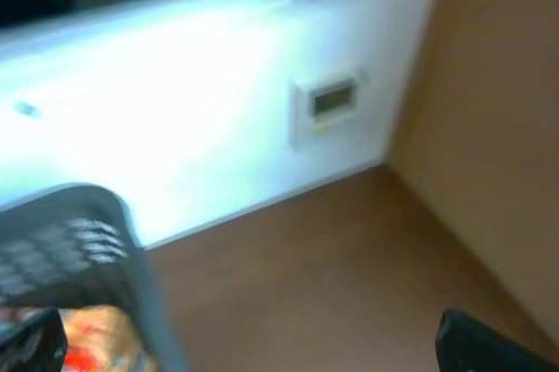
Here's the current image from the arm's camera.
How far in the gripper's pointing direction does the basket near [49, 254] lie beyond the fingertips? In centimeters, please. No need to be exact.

28 centimeters

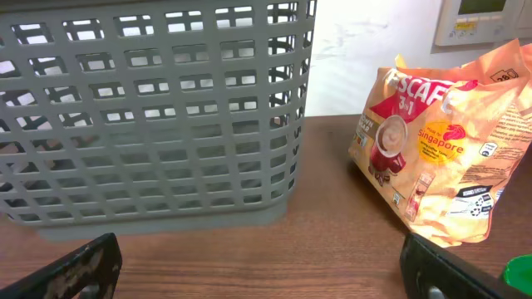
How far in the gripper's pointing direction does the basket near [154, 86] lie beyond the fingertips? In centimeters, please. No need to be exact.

15 centimeters

